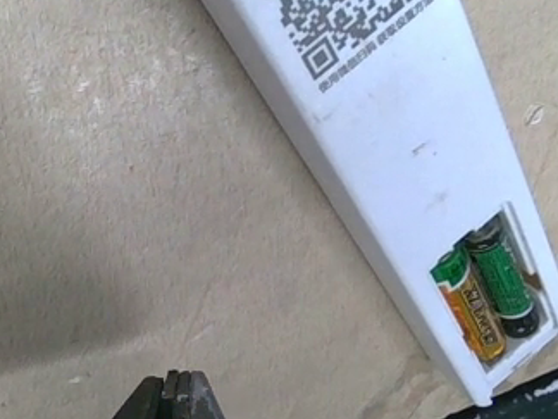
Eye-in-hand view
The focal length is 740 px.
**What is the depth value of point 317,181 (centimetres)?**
15.7 cm or so.

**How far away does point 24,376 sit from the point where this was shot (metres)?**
I'd say 0.150 m.

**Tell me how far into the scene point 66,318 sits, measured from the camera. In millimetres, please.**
About 148 mm.

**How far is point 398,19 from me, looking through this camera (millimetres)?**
Close to 130 mm.

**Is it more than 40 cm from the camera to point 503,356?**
no

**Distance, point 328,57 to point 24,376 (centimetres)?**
About 8.9 cm.

